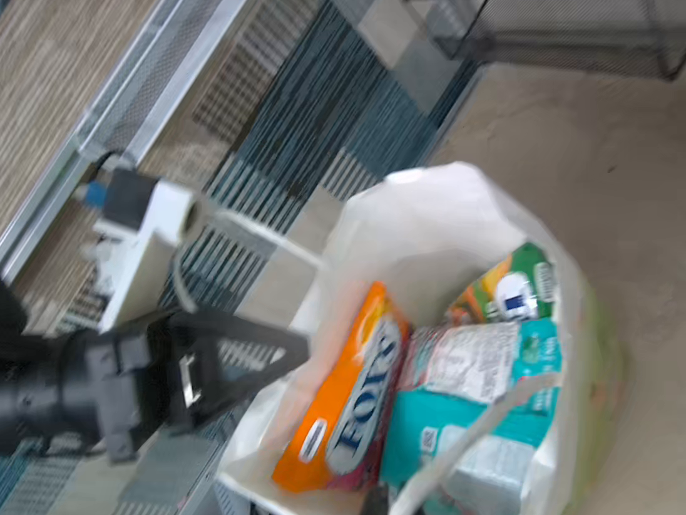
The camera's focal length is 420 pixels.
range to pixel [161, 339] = 25.7 cm
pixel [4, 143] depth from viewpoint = 52.3 cm
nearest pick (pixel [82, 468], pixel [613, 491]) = pixel [613, 491]
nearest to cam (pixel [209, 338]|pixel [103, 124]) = pixel [209, 338]
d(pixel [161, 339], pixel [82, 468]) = 59.7 cm
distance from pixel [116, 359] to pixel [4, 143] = 41.6 cm
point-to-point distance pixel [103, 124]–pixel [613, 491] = 62.6 cm
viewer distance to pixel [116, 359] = 24.0 cm
